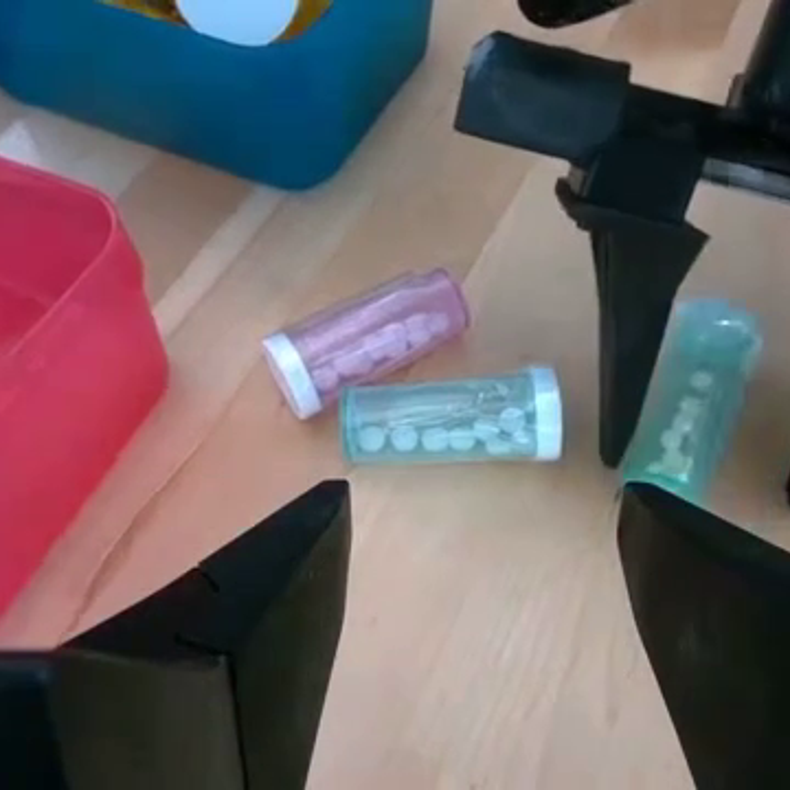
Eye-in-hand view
> will need to grip the pink bottle at pixel column 380, row 330, how wide is it
Report lengths in mm. Use a full sentence.
The real-world width of the pink bottle at pixel column 380, row 330 is close to 26mm.
> What's the end-to-end length of the pink bottle at pixel column 380, row 330? Report lengths in mm. Use a full sentence.
Tip to tip, the pink bottle at pixel column 380, row 330 measures about 64mm.
> If I drew a straight line from the pink bottle at pixel column 380, row 330 to the teal-tinted bottle at pixel column 712, row 343, how long would it be? Report lengths in mm. Use a full sentence.
The 3D distance between the pink bottle at pixel column 380, row 330 and the teal-tinted bottle at pixel column 712, row 343 comes to 104mm.
